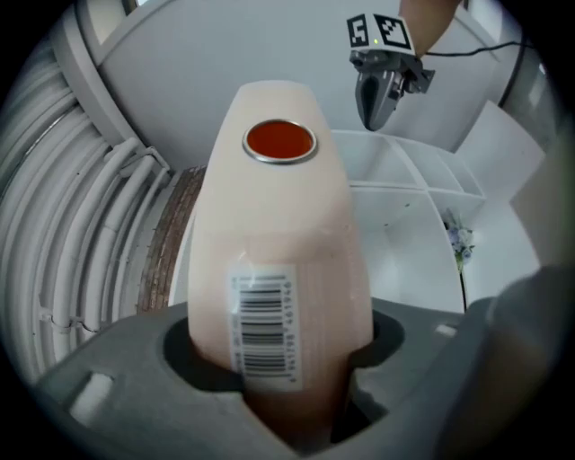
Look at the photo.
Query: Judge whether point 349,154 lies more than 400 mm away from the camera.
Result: Yes.
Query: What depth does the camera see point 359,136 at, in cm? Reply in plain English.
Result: Seen from the camera, point 359,136 lies at a depth of 42.7 cm.
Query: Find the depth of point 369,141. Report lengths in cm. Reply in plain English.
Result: The camera is separated from point 369,141 by 43.7 cm.
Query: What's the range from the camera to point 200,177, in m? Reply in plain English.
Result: The range from the camera to point 200,177 is 0.836 m.
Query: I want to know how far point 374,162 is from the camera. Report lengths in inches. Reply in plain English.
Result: The camera is separated from point 374,162 by 20.1 in.
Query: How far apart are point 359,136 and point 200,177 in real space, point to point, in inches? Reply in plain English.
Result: From point 359,136 to point 200,177 it is 38.7 in.
